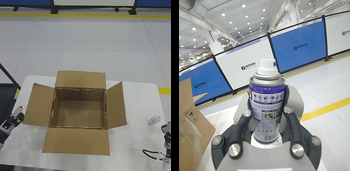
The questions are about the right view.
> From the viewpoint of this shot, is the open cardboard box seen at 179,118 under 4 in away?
No.
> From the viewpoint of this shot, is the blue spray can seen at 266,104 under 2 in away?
No.
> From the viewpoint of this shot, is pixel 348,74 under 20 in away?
No.
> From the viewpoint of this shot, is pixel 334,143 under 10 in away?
No.
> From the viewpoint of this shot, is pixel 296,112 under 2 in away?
No.
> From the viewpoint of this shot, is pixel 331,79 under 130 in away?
Yes.
